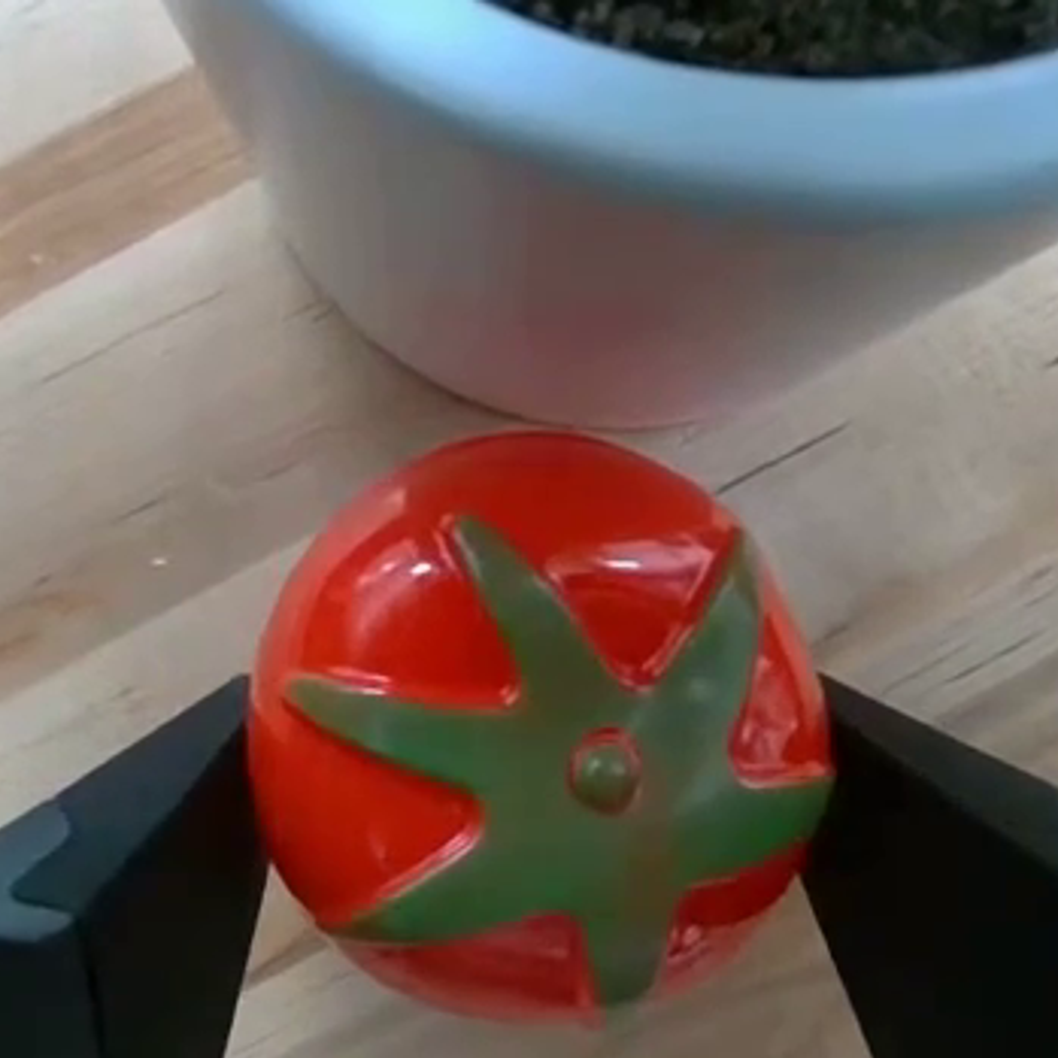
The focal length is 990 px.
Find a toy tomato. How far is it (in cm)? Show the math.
Pixel: (541, 732)
Edges: (400, 474), (657, 989)
Span in the image = √((657 − 400)² + (989 − 474)²) = 576 px
Real span ≈ 4.9 cm
Distance = focal length × real span ÷ span in the image = 990 × 4.9 ÷ 576 = 8.4 cm
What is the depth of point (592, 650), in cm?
7.8
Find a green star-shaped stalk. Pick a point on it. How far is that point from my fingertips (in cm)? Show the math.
Where the fingertips would meet: at (539, 713), depth ≈ 10.9 cm
Green star-shaped stalk: at (629, 820), depth ≈ 7.7 cm
Ahead = object depth − fingertip depth = 7.7 − 10.9 = -3.2 cm
Right of the fingertips ≈ 0.4 cm
Down from the fingertips ≈ 0.3 cm
Straight-line distance = √(ahead² + right² + down²) = √((-3.2)² + 0.4² + 0.3²) = 3.2 cm
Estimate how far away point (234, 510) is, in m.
0.126
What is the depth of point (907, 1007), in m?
0.079
